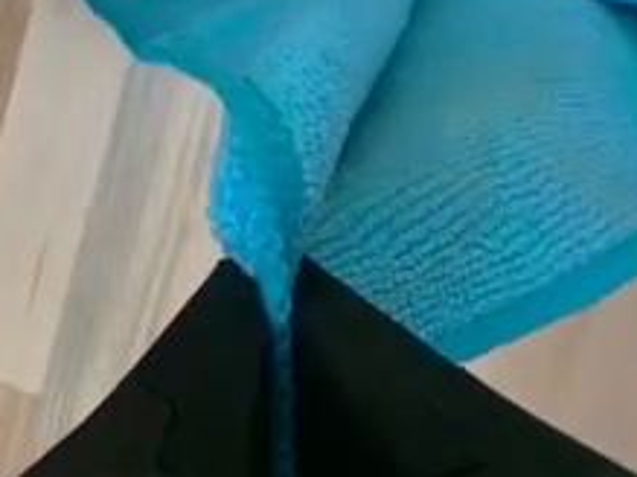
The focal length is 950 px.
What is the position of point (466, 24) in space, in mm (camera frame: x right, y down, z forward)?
(44, -65, 288)

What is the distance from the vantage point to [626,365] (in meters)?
0.318

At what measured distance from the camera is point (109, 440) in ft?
0.210

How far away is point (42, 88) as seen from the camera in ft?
1.121

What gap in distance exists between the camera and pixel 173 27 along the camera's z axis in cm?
31.3

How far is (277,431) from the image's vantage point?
93 millimetres

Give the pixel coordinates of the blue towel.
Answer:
(257, 231)

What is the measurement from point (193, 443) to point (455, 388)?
0.071 feet

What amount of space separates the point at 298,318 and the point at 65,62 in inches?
10.83

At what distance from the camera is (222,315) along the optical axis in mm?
88

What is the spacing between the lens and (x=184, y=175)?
33.6 cm

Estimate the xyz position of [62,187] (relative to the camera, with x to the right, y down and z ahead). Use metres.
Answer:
(-0.097, -0.019, 0.346)

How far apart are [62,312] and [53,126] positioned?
71mm

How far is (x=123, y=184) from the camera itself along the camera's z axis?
34.1 cm
